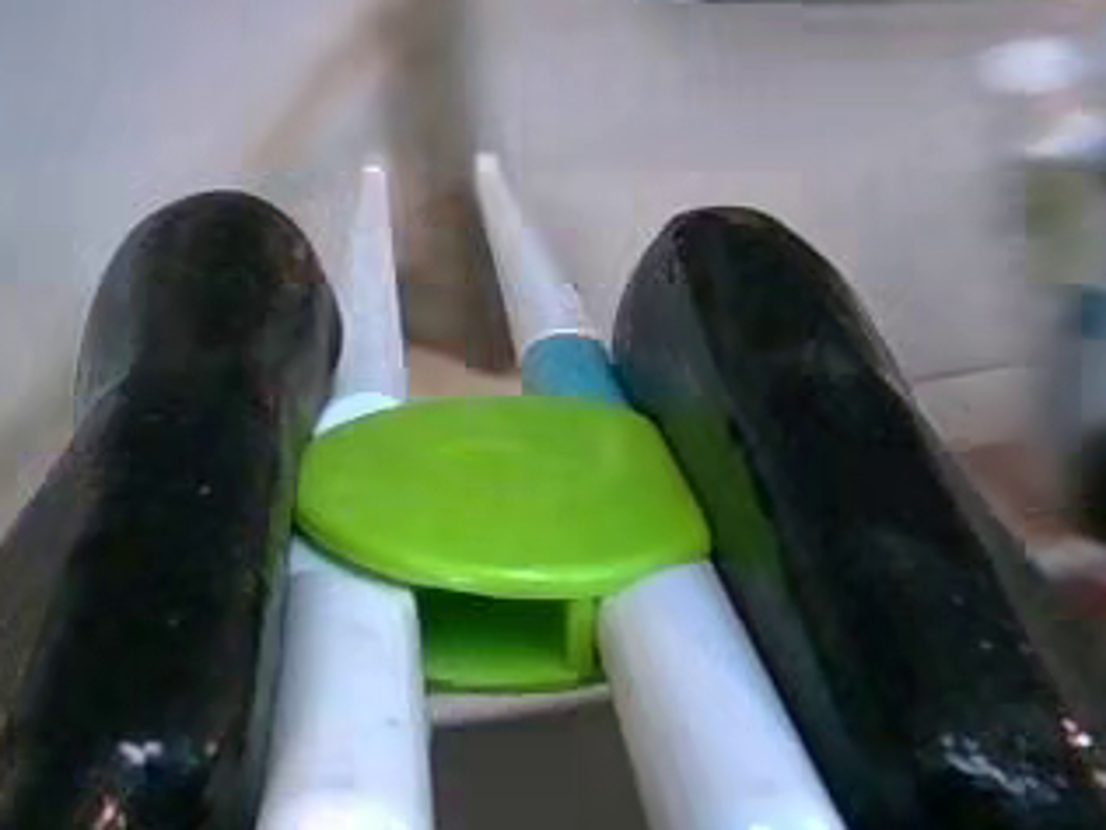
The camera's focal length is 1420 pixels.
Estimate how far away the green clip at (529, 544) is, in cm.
7.9
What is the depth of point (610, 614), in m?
0.075
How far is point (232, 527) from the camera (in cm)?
6.9
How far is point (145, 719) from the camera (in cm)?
5.9
